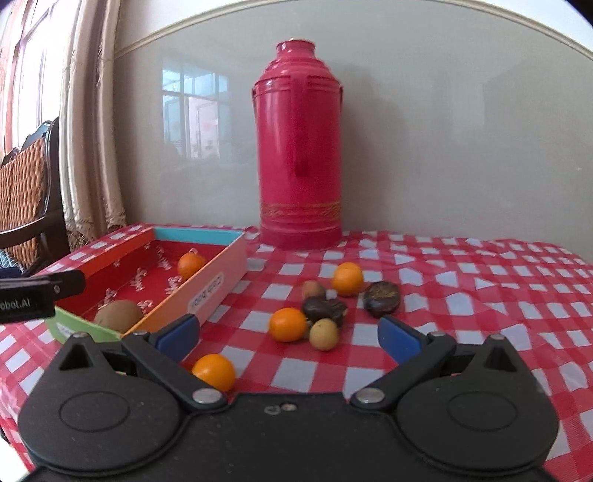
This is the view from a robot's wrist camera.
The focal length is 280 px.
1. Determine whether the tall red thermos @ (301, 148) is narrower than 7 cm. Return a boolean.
False
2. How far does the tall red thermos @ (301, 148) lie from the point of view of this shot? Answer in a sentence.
Relative to the camera, the tall red thermos @ (301, 148) sits at a depth of 37.4 cm.
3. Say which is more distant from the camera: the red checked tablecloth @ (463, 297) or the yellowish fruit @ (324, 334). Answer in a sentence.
When the red checked tablecloth @ (463, 297) and the yellowish fruit @ (324, 334) are compared by camera distance, the farther is the red checked tablecloth.
